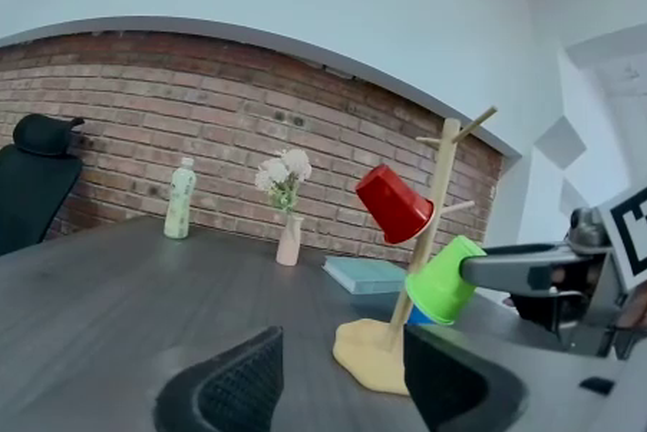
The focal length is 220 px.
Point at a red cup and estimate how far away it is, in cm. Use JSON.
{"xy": [400, 210], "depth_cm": 22.7}
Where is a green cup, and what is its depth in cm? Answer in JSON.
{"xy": [435, 289], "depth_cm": 19.4}
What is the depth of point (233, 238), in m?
0.659
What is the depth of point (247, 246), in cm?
62.9
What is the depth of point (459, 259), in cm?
18.8
